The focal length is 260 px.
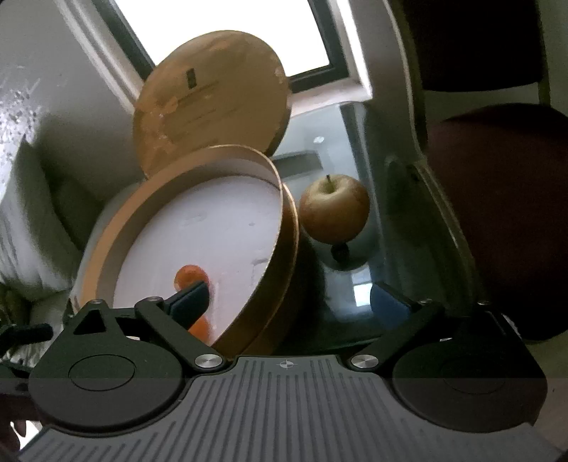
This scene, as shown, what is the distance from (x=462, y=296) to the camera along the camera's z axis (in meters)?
0.250

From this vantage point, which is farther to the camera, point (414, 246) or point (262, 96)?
point (262, 96)

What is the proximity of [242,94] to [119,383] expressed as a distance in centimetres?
49.0

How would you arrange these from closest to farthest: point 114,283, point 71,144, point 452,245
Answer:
point 452,245, point 114,283, point 71,144

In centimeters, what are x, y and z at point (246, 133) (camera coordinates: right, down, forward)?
(-7.8, -17.3, 44.2)

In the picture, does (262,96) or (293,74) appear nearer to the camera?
(262,96)

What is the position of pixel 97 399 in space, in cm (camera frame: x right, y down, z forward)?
(-4.2, 3.6, 3.7)

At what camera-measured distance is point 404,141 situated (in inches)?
16.90

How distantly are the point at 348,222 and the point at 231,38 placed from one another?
0.453 meters

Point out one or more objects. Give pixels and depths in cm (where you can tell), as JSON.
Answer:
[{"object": "yellow-red apple", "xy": [333, 208], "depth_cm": 27.3}, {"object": "dark red chair", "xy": [497, 199]}, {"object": "window", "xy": [236, 15]}]

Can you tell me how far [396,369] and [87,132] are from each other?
0.761 m

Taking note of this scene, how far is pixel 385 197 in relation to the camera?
0.369 m

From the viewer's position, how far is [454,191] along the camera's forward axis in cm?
31.7

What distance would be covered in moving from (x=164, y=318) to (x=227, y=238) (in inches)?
10.71

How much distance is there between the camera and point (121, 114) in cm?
49.2

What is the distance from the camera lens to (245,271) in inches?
12.02

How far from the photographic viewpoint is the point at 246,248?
32.5 centimetres

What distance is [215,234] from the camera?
358 millimetres
